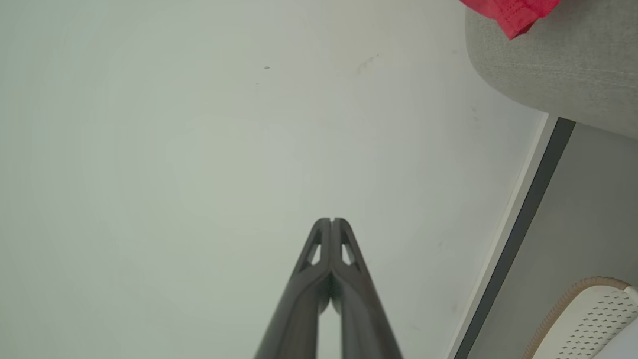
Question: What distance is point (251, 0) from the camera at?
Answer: Estimated at 48.4 centimeters.

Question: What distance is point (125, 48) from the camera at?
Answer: Estimated at 50.4 centimeters.

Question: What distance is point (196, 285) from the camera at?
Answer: Estimated at 68.1 centimeters.

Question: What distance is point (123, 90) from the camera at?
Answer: Estimated at 52.6 centimeters.

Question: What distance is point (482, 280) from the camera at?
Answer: Estimated at 67.0 centimeters.

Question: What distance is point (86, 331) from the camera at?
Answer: Estimated at 72.8 centimeters.

